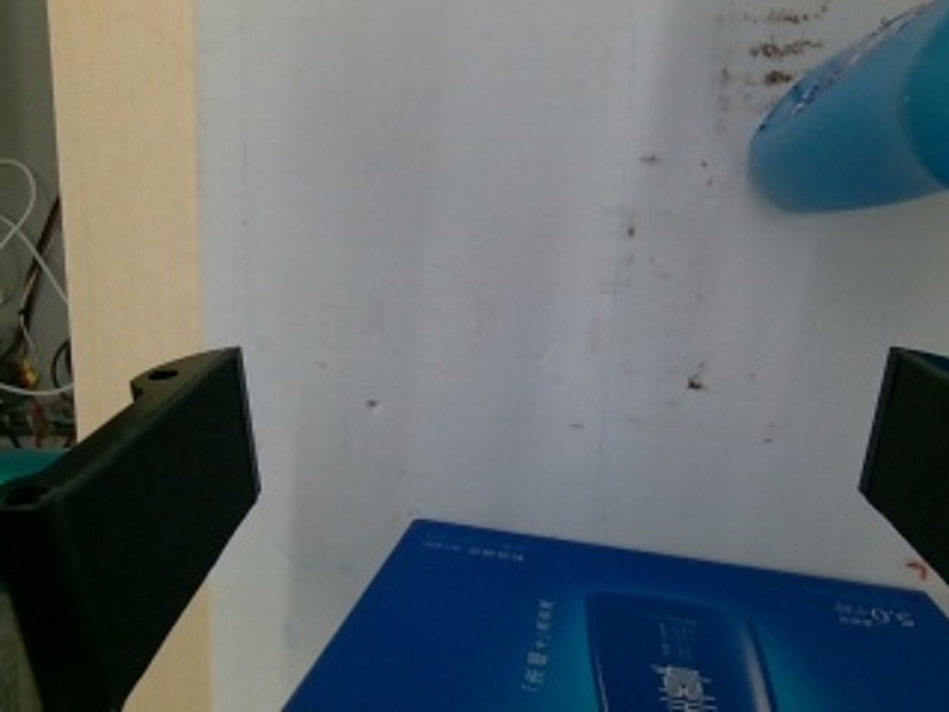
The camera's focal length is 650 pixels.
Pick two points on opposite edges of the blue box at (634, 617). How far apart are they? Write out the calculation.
Physical size ~ 25.3 cm
Edge pixels: (348, 617), (944, 617)
Size in pixels = 944 - 348 = 596 px
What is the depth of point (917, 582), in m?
0.299
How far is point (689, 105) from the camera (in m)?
0.275
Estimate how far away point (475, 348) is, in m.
0.308
